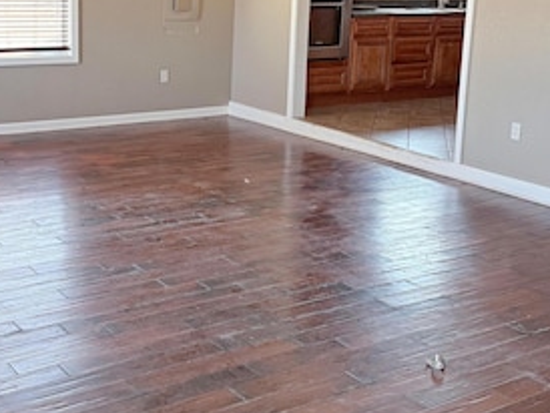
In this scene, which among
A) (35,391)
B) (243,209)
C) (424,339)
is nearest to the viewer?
(35,391)

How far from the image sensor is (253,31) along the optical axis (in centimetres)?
783

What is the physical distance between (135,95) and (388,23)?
2667mm

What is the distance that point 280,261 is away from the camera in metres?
4.36

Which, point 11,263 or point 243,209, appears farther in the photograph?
point 243,209

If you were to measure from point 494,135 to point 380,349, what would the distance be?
9.51 feet

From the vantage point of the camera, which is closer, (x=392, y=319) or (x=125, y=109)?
(x=392, y=319)

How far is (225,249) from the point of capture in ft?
14.7

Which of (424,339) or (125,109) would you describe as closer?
(424,339)

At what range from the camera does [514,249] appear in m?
4.72

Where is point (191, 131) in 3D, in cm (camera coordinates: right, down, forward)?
(-73, -66, 738)

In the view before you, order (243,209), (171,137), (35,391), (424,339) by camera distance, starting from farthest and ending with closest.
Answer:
(171,137) > (243,209) > (424,339) > (35,391)

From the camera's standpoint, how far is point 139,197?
17.5 feet

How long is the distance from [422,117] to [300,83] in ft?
4.22

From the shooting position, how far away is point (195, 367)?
323 centimetres

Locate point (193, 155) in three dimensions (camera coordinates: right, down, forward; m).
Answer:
(-0.62, -0.39, 6.51)

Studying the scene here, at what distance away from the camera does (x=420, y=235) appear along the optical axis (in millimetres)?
4892

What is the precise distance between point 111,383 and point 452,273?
6.37 feet

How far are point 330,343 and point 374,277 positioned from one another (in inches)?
31.4

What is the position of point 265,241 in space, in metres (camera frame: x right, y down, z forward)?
(-0.05, 0.18, 4.65)

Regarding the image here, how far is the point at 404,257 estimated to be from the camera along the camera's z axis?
14.8 feet

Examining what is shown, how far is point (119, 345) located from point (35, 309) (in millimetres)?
514

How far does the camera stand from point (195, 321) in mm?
3613
